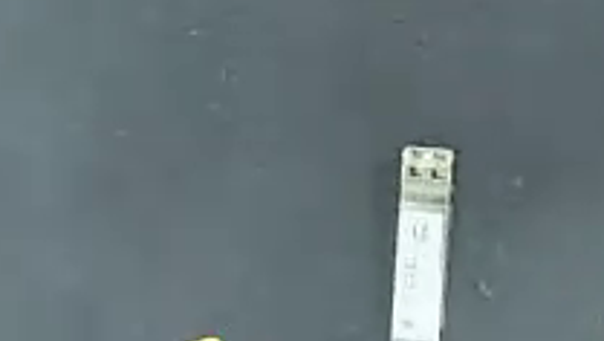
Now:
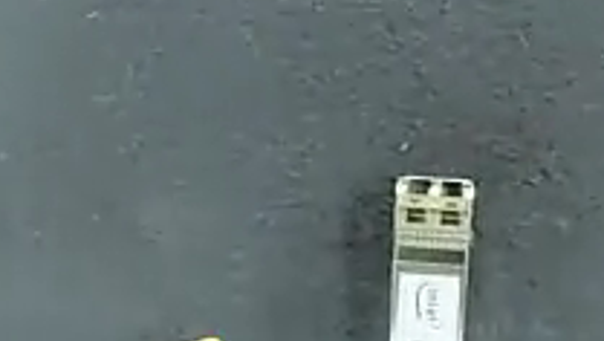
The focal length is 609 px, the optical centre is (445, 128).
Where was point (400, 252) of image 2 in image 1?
[403, 198]
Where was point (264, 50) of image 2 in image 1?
[310, 45]
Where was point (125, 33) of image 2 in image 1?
[200, 28]
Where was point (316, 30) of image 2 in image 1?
[351, 30]
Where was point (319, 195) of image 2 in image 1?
[348, 158]
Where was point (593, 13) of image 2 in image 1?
[569, 21]
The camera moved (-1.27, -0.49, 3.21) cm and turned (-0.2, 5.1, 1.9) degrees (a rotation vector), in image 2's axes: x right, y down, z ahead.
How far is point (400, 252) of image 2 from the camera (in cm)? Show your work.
Match in image 1: (403, 198)
Lens distortion: small
Corrected for the turn = (403, 198) rotated by (0.2, -5.1, -1.9) degrees = (350, 199)
Shift in y = 199 - 252 = -53 px
Pixels from centre = 199 - 128 = 71 px
Depth = (focal length × move down - pixels from centre × move ahead) / shift = (609 × (-0.49) - 71 × 3.21) / (-53) = (-298.41 - 227.91) / (-53) = -526.32 / (-53) = 9.9 cm
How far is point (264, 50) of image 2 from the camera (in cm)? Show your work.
Match in image 1: (310, 45)
Lens distortion: too large to triangulate
Depth by eye ≈ 11.8 cm
